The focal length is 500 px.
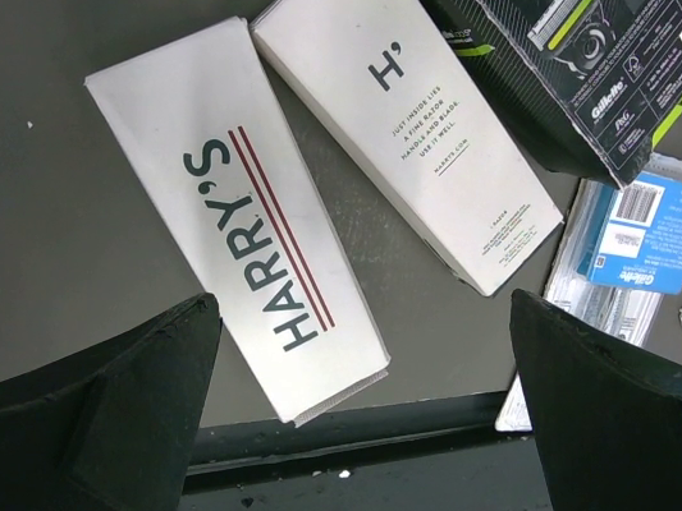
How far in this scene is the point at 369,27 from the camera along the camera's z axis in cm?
18.5

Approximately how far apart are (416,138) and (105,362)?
0.497 feet

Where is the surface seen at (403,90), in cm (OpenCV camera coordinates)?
(2.5, -6.7, 19.8)

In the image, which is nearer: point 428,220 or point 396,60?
point 396,60

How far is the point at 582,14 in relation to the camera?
0.192 meters

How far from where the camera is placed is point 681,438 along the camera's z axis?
6.7 centimetres

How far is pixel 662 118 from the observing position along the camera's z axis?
0.222 m

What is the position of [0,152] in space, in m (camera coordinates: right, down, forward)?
(-0.129, -0.039, 0.191)

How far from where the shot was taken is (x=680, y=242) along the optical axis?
0.301 m

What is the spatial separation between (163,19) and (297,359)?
0.150 metres

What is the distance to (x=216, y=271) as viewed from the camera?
0.198 metres

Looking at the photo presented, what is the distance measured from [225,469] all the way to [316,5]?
0.241 meters

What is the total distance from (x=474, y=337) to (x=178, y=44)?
0.224 metres

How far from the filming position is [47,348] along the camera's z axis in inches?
8.70

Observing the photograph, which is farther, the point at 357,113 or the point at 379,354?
the point at 379,354

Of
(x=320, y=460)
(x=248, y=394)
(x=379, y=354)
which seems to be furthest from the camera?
(x=320, y=460)

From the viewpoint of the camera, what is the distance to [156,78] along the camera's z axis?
170mm

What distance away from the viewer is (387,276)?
266 mm

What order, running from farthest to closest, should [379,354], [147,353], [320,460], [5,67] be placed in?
[320,460] → [379,354] → [5,67] → [147,353]

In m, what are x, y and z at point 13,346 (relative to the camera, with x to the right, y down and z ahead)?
(-0.139, 0.039, 0.216)

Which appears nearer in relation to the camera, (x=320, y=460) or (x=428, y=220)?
(x=428, y=220)

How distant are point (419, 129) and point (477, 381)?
177mm

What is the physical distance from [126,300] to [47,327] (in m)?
0.033
